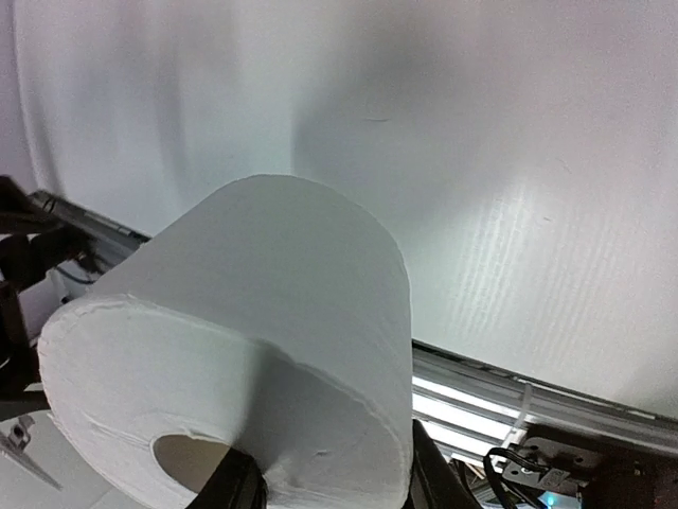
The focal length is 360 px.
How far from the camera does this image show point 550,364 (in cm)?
20.6

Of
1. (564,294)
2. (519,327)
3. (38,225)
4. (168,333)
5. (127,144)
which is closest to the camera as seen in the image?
(168,333)

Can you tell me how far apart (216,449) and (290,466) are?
2.8 centimetres

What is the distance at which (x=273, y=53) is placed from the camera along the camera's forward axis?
0.684 feet

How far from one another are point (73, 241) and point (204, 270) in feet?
1.88

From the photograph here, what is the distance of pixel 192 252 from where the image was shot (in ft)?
0.27

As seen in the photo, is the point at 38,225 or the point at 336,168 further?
the point at 336,168

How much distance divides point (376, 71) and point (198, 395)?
0.18 m

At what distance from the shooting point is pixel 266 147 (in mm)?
246

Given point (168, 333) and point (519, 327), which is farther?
point (519, 327)

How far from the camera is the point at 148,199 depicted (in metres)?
0.35

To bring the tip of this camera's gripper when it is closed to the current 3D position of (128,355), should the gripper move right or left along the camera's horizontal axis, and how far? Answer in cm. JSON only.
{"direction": "left", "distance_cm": 4.2}

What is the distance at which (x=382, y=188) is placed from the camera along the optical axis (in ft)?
0.71

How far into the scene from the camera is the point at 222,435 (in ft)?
0.24

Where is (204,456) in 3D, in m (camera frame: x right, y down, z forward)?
(-0.036, 0.057, 0.089)

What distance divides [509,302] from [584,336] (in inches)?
2.21

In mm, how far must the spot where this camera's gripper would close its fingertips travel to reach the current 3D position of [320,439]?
29

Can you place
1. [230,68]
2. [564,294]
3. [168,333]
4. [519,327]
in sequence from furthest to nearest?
[230,68]
[519,327]
[564,294]
[168,333]

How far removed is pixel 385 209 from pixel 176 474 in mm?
181

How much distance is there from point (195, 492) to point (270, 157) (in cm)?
21.2

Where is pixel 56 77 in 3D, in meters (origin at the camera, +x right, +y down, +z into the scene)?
(-0.388, -0.250, 0.370)

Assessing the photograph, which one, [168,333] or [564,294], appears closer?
[168,333]

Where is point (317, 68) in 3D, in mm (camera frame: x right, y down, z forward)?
(-9, -113, 201)

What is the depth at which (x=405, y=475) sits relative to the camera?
71mm

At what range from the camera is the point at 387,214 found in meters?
0.22

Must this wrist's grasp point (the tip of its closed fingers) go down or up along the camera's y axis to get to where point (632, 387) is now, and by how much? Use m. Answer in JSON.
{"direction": "down", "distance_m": 0.038}

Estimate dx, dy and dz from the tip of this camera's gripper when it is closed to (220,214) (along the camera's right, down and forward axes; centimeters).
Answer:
(-3.3, -6.4, 1.4)
